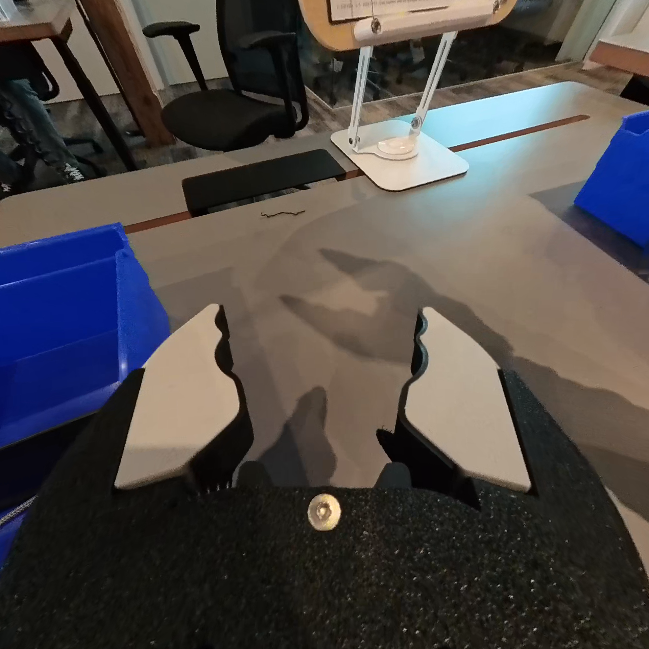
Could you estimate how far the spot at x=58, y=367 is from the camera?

25.5 centimeters

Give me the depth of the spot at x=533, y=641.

3.6 centimeters

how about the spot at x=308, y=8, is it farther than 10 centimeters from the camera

yep

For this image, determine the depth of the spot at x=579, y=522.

5.1 centimeters

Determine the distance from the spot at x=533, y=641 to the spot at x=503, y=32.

442.1 centimeters

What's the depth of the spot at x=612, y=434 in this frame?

21.6 centimeters

